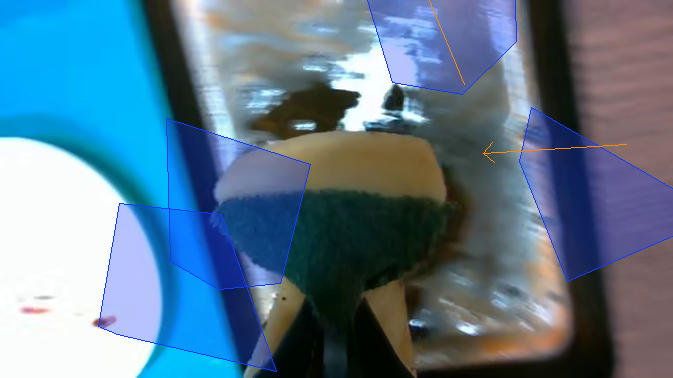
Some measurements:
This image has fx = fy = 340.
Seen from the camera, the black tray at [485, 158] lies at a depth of 0.183 m.
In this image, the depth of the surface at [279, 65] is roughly 0.193 m.
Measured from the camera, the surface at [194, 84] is 0.203 m away.
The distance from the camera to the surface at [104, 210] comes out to 0.230 m.
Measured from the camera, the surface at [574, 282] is 0.186 m away.
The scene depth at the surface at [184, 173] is 0.217 m.
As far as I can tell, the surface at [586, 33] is 0.172 m from the camera.
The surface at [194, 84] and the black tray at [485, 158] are 0.172 m apart.
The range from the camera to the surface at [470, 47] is 0.175 m.
